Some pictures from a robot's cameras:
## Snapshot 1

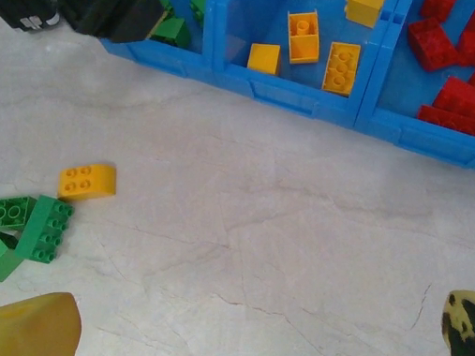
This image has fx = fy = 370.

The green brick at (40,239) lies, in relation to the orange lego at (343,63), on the left side of it in the image.
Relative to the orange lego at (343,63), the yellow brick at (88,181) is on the left in the image.
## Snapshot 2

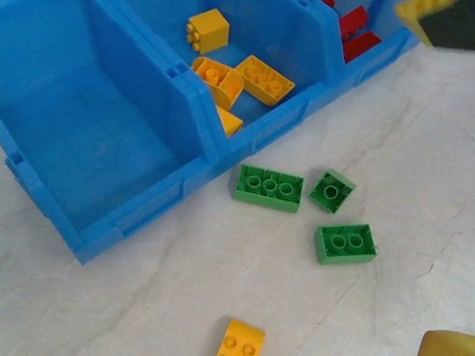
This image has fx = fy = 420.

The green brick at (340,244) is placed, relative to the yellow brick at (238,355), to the right in this shot.
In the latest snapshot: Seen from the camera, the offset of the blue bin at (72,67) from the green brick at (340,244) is 27.8 centimeters left, 19.4 centimeters up and 9.3 centimeters forward.
